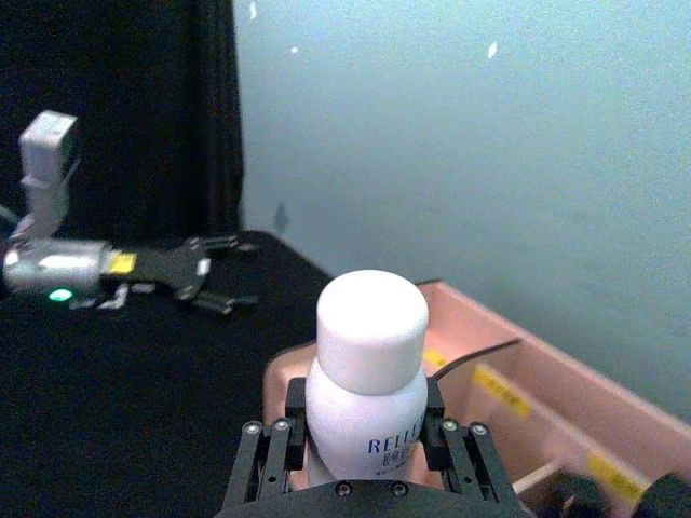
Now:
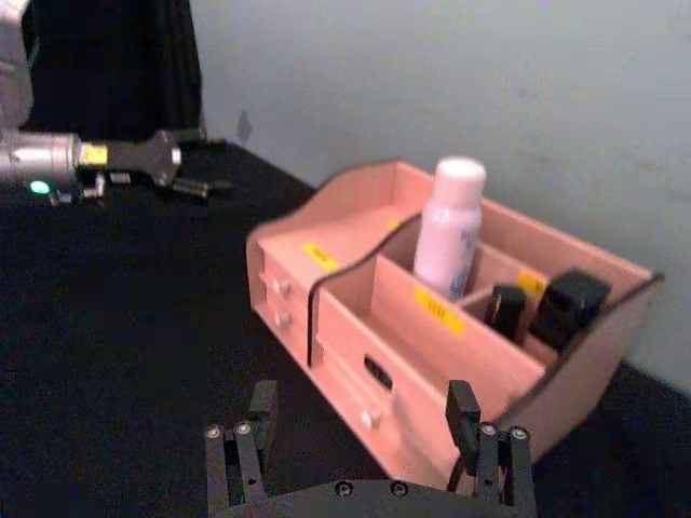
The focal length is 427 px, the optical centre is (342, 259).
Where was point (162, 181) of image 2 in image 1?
[185, 296]
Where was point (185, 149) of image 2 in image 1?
[214, 256]
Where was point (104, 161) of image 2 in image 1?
[129, 270]
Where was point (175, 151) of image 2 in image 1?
[203, 261]
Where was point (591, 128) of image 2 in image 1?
[665, 265]
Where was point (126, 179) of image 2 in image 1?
[149, 289]
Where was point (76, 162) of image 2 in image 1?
[101, 271]
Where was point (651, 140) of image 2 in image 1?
out of view
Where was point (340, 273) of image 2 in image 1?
hidden
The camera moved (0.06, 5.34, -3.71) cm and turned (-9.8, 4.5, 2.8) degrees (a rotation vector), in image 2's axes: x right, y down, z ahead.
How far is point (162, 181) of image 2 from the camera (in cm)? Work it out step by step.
Same point in image 1: (185, 296)
Lens distortion: small
With the camera's turn undone = (185, 296) rotated by (9.8, -4.5, -2.8) degrees = (146, 232)
Shift in y = 232 - 181 = 51 px
Pixels from centre = 232 - 259 = -27 px
Depth = (focal length * move down - pixels from centre * move ahead) / shift = (427 * 5.34 - (-27) * (-3.71)) / 51 = (2280.18 - 100.17) / 51 = 2180.01 / 51 = 42.7 cm
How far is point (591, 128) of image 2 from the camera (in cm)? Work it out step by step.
Same point in image 1: (665, 265)
Lens distortion: small
With the camera's turn undone = (665, 265) rotated by (9.8, -4.5, -2.8) degrees = (618, 179)
Shift in y = 179 - 128 = 51 px
Pixels from centre = 179 - 259 = -80 px
Depth = (focal length * move down - pixels from centre * move ahead) / shift = (427 * 5.34 - (-80) * (-3.71)) / 51 = (2280.18 - 296.8) / 51 = 1983.38 / 51 = 38.9 cm
